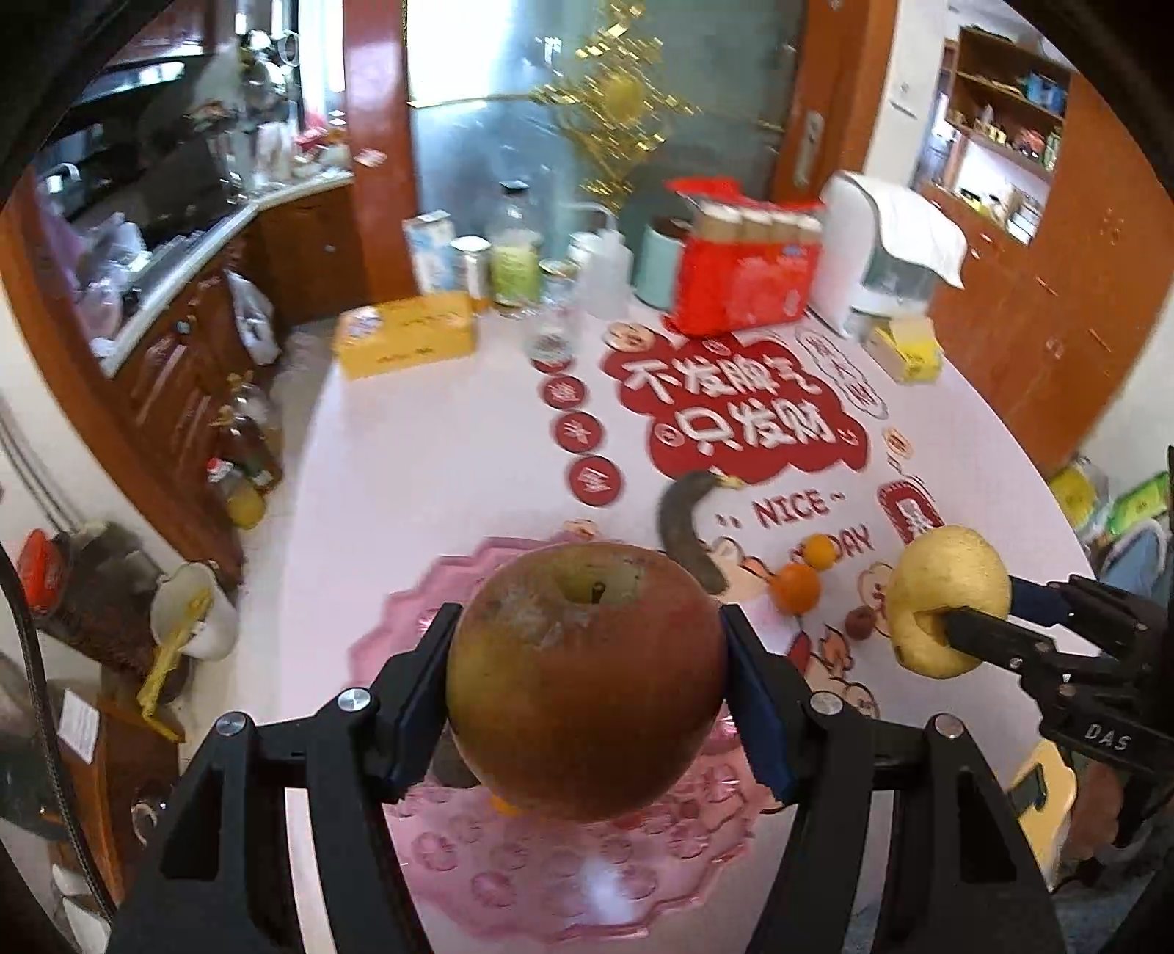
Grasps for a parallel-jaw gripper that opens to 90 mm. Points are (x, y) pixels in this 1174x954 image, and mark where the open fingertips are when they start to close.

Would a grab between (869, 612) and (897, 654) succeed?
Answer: No

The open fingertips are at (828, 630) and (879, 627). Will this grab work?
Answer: Yes

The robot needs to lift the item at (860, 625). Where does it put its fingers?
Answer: [[841, 605], [868, 649]]

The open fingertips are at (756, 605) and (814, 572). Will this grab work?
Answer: Yes

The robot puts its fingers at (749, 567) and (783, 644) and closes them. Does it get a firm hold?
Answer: No

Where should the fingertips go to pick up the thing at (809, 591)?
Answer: [[765, 569], [814, 622]]

